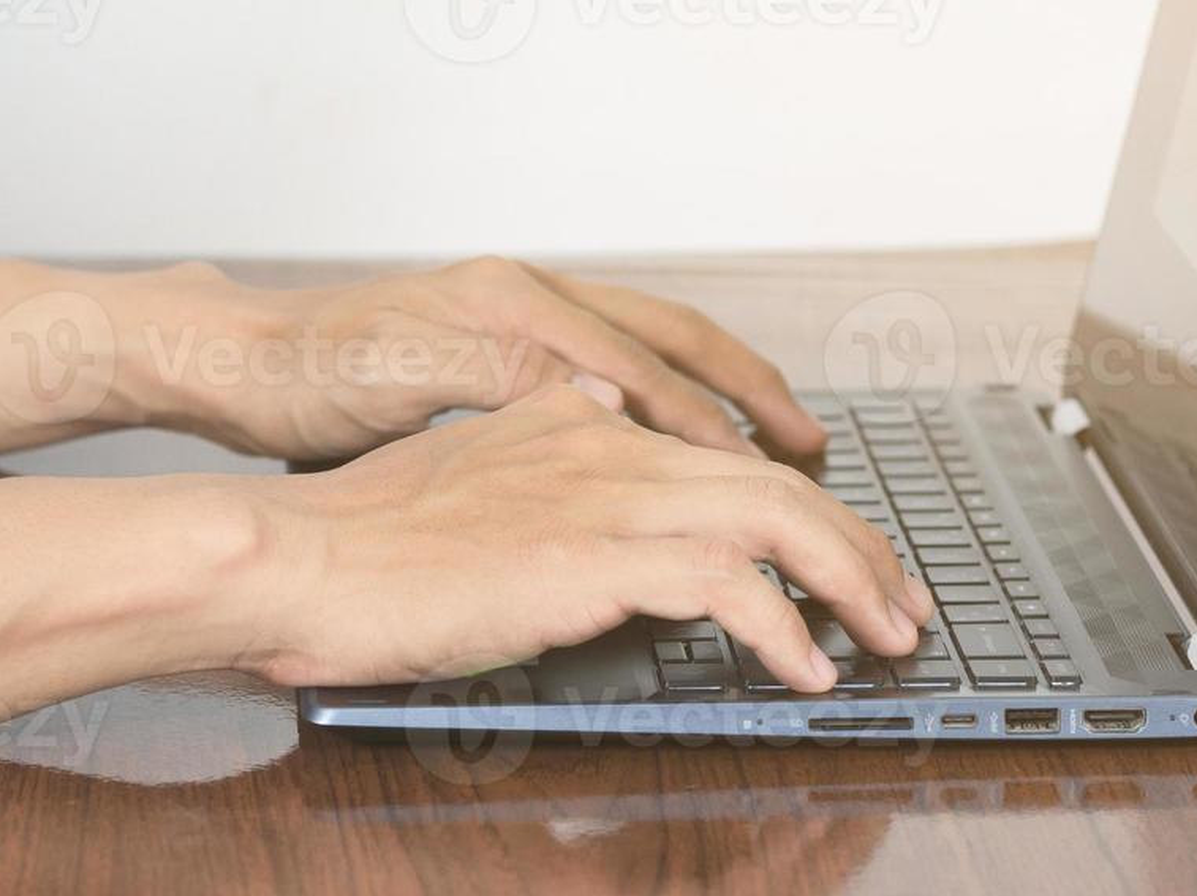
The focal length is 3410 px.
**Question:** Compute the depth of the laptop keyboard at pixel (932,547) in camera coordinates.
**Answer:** That's 0.906 meters.

